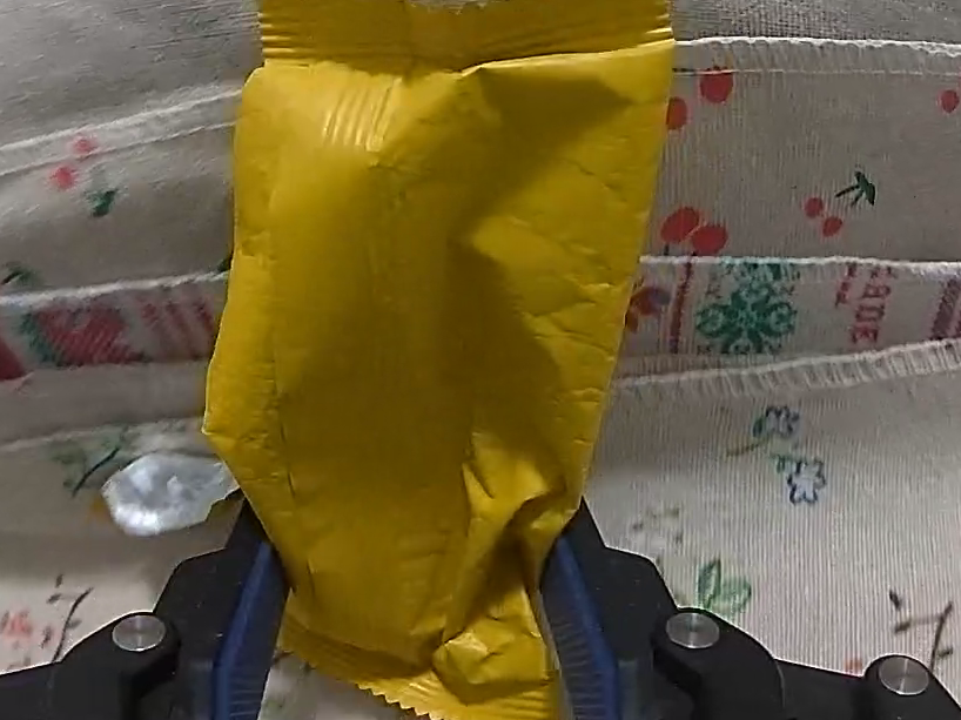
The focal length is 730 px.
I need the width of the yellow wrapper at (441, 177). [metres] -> 0.049 m.
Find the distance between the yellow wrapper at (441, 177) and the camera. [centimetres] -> 8.2 cm.
